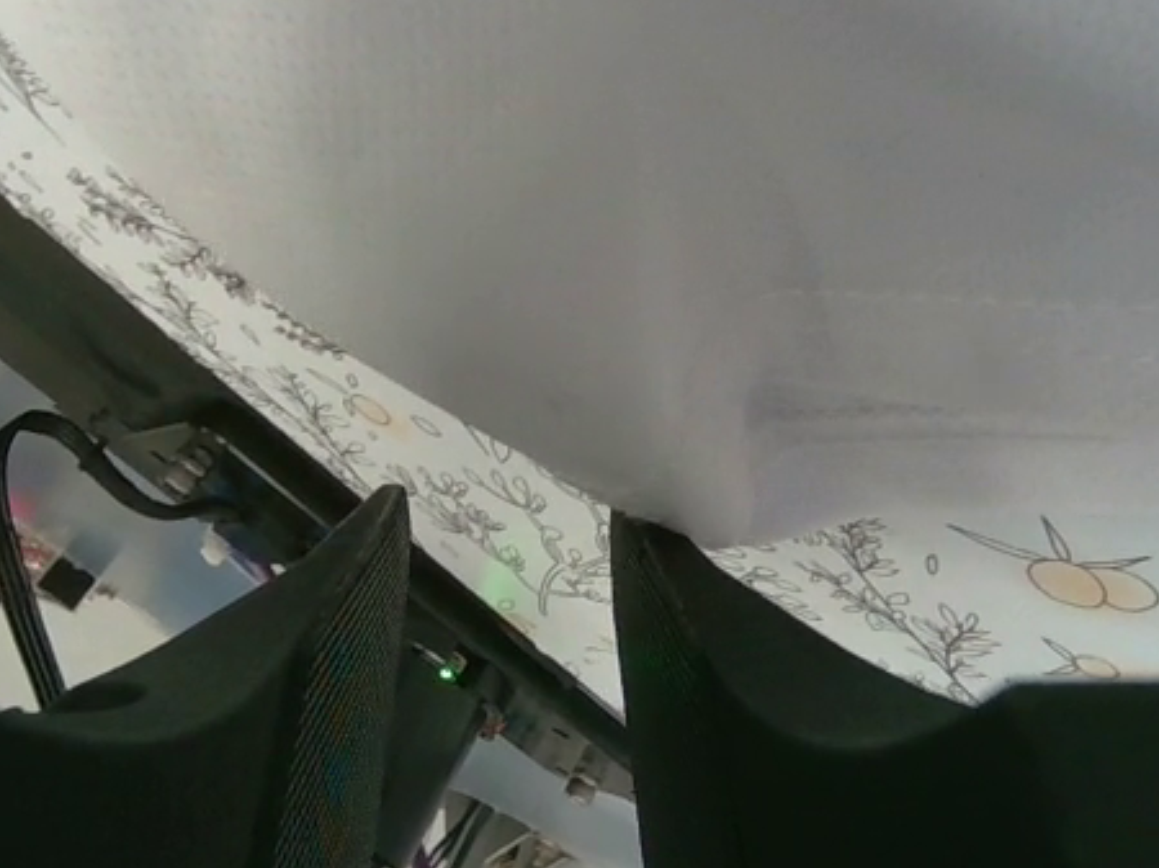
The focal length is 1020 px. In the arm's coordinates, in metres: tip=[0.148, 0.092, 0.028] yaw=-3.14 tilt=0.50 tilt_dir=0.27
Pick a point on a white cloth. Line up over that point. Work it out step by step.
White cloth: pixel (804, 132)
Where the gripper would land: (532, 462)
Gap right in the picture ≈ 0.023 m
Gap up in the picture ≈ 0.069 m
Picture right, in the arm's axes = (cos(yaw), sin(yaw)) = (cos(-3.14), sin(-3.14)) = (-1.000, -0.002)
Picture up, in the arm's axes = (-sin(yaw), cos(yaw)) = (0.002, -1.000)
Move = gap right × picture right + gap up × picture up = 0.023 × (-1.000, -0.002) + 0.069 × (0.002, -1.000) = (-0.023, -0.069) m
Target = tip + move = (0.148, 0.092) + (-0.023, -0.069) = (0.125, 0.023) m
Distance to move = √((-0.023)² + (-0.069)²) = 0.073 m
Lined up to begin with (within 0.02 m)? 0.073 ≥ 0.02, so no
